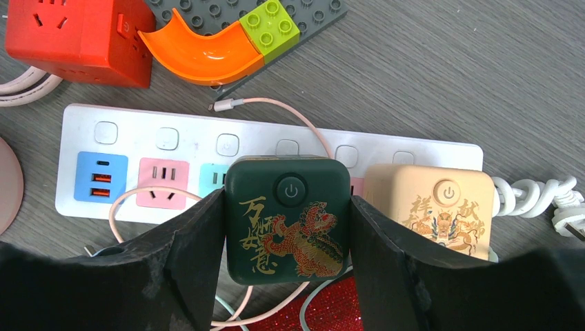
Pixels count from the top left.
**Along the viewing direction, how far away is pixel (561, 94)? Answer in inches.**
Close to 9.9 inches.

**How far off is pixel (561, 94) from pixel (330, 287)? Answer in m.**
The distance is about 0.253 metres.

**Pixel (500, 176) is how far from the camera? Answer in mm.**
Depth: 249 millimetres.

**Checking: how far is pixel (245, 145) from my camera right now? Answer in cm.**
20.8 centimetres or so.

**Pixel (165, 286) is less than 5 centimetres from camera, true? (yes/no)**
no

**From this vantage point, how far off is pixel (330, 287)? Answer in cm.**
It's roughly 21.7 centimetres from the lens.

